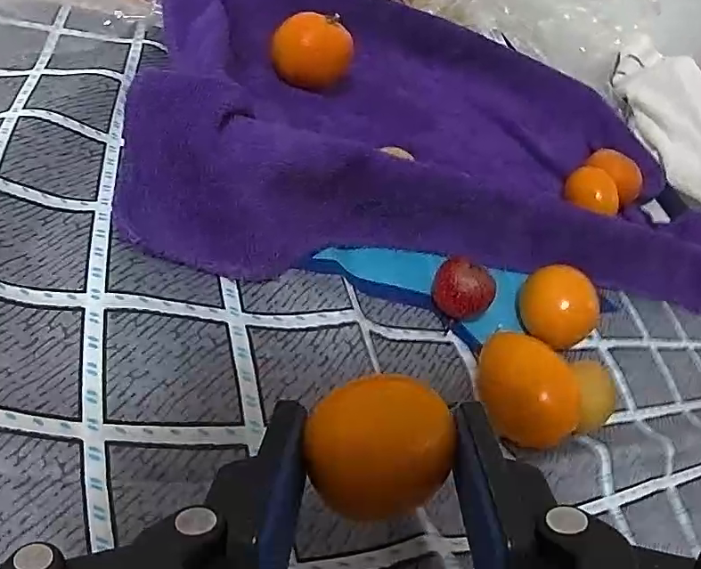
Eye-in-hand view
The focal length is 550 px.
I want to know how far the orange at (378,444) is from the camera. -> About 4.1 inches
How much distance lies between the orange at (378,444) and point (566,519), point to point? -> About 1.6 inches
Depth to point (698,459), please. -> About 8.1 inches
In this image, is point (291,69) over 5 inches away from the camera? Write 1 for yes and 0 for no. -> 1
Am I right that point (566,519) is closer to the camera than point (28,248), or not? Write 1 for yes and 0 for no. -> 1
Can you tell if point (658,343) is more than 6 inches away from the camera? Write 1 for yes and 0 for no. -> 1
